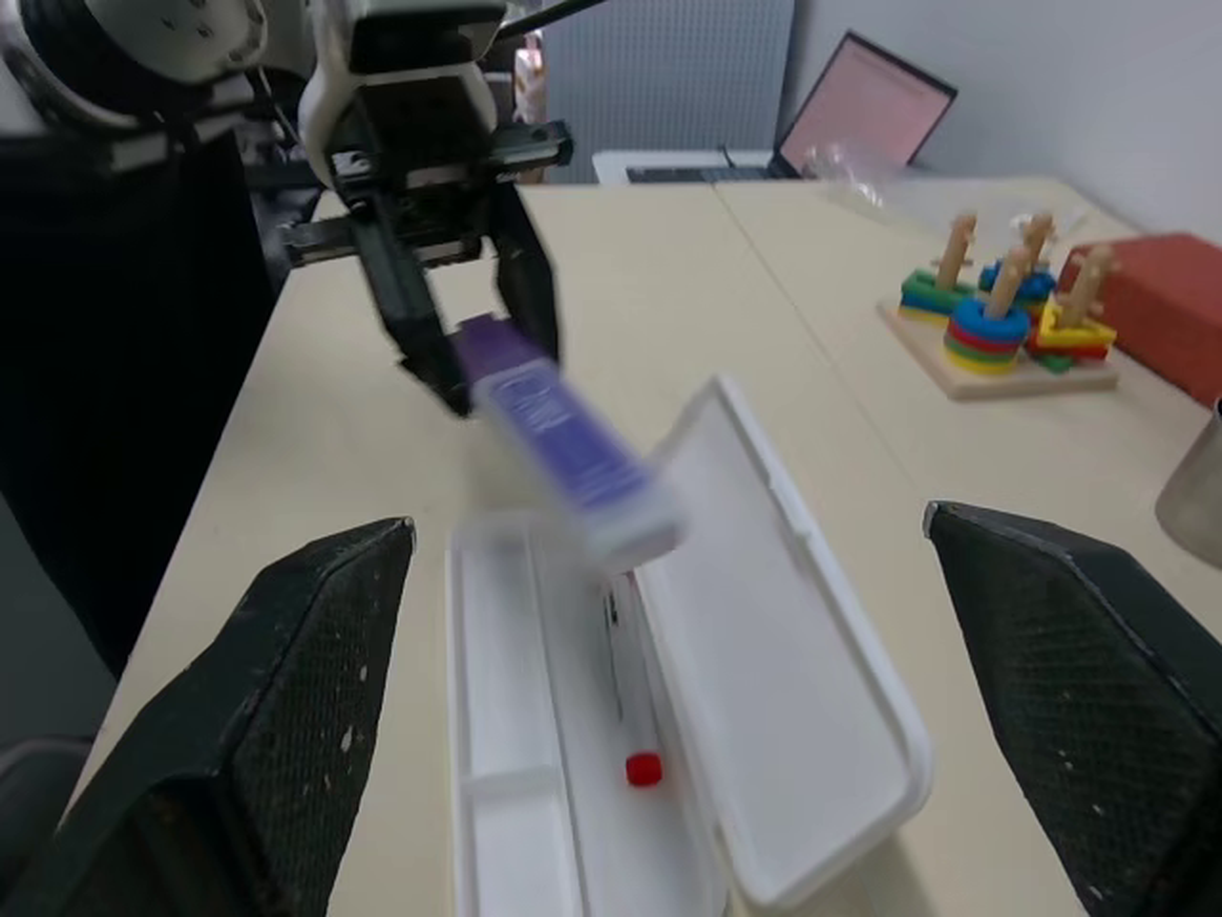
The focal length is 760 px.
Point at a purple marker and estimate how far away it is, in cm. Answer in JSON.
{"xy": [617, 507], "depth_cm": 19.2}
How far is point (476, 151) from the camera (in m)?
0.232
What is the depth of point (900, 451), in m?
0.452
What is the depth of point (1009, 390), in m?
0.501
